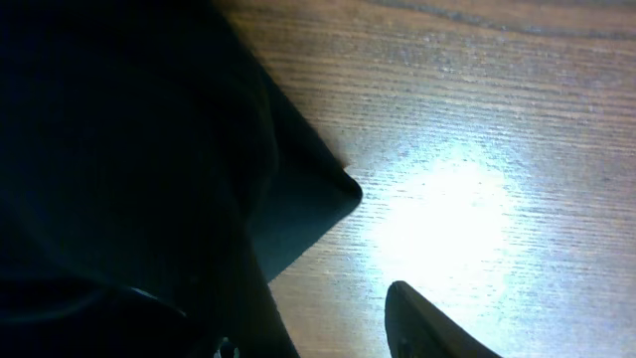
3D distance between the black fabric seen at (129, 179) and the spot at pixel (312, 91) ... 8 centimetres.
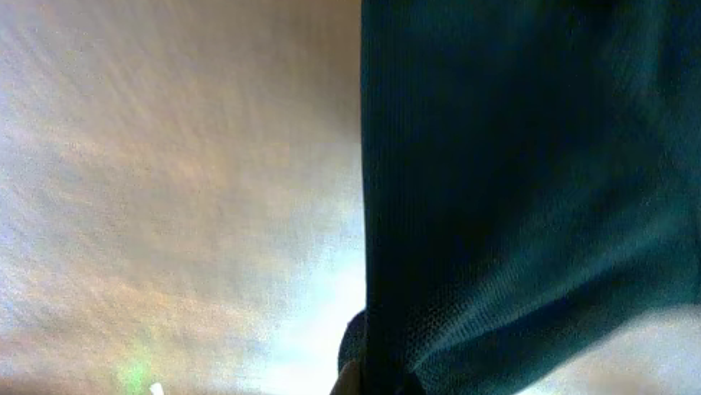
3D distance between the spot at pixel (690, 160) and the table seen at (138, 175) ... 25 centimetres.
